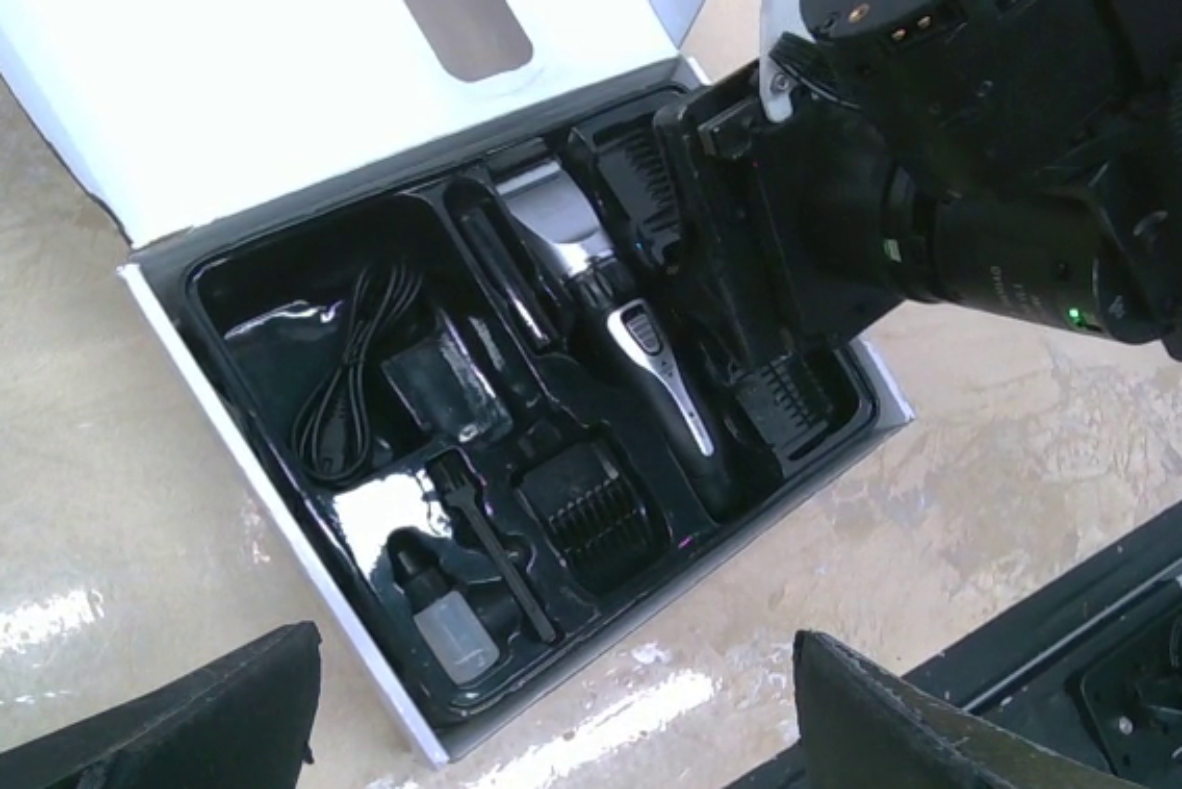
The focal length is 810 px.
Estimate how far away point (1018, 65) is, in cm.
15.3
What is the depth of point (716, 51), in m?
0.471
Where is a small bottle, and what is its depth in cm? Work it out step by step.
Pixel: (448, 623)
Opposite edges: (393, 540), (481, 674)
Size in the image = sqrt((481 - 393)^2 + (674 - 540)^2) = 160 px
True size: about 5.9 cm
Depth = focal length * true size / size in the image = 810 * 5.9 / 160 = 29.9 cm
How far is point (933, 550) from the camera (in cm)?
45.9
